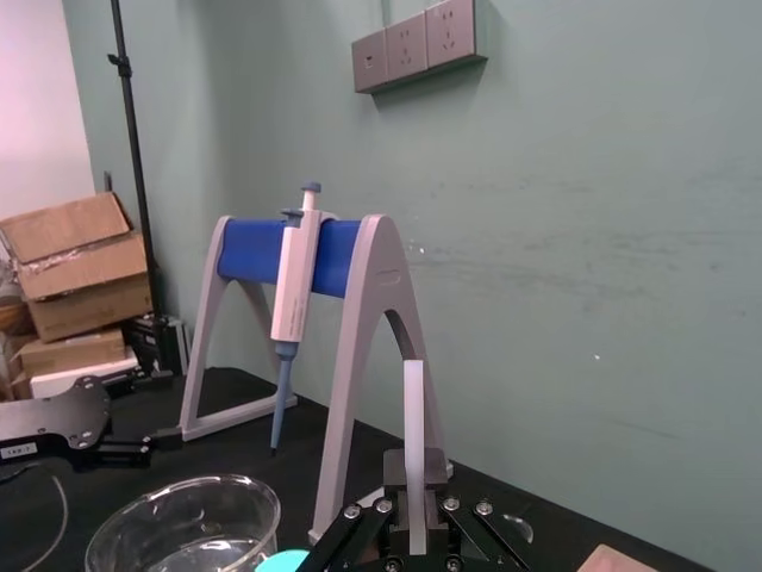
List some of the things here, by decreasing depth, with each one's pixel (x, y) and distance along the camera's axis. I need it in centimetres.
1. cardboard box: [119, 257], 162.1 cm
2. cardboard box: [89, 309], 160.9 cm
3. cardboard box: [36, 235], 149.9 cm
4. cardboard box: [37, 358], 149.4 cm
5. wall power socket: [449, 33], 68.6 cm
6. clear glass beaker: [224, 523], 28.8 cm

